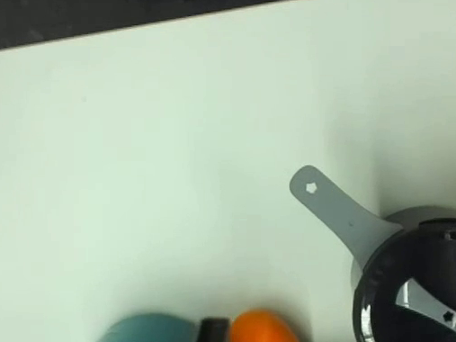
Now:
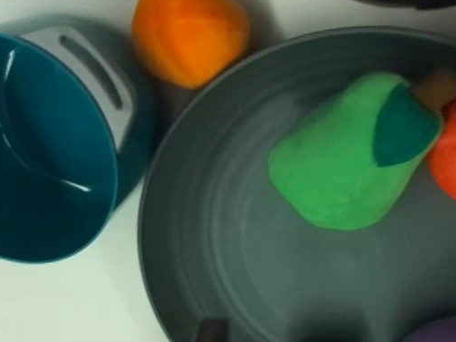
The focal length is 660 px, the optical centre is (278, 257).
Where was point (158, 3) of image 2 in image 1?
[253, 335]
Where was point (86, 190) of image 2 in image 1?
out of view
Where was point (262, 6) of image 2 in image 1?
out of view
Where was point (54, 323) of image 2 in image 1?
out of view
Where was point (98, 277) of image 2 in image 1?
out of view
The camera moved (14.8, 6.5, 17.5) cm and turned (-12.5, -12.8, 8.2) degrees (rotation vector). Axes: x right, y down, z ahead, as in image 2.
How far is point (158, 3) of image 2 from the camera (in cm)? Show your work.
Same point in image 1: (253, 335)
Lens distortion: small
Corrected for the turn = (253, 335) rotated by (12.5, 12.8, -8.2) degrees = (403, 182)
Shift in x = 403 − 158 = 245 px
Pixels from centre = 403 − 278 = 125 px
Depth = (focal length × move right − pixels from centre × move ahead) ÷ shift = (660 × 14.8 − 125 × 17.5) ÷ 245 = (9768 − 2187.5) ÷ 245 = 7580.5 ÷ 245 = 30.9 cm
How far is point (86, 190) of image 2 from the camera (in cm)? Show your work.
Same point in image 1: out of view, so can't triangulate
Estimated depth ≈ 39.7 cm
